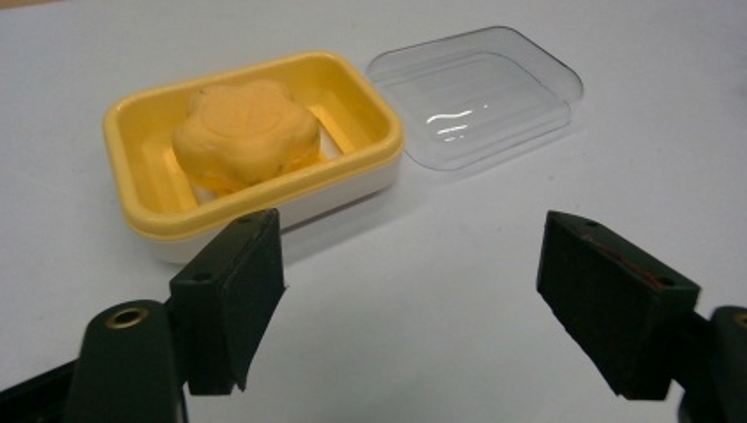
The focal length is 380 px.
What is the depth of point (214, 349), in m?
0.067
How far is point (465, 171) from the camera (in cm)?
22.3
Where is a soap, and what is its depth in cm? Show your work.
Position in the image: (247, 134)
Opposite edges: (174, 154), (306, 110)
Size in pixels = √((306 − 174)² + (154 − 110)²) = 139 px
Real size ≈ 6.1 cm
Depth = focal length × real size / size in pixels = 380 × 6.1 / 139 = 16.7 cm
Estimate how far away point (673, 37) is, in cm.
34.2
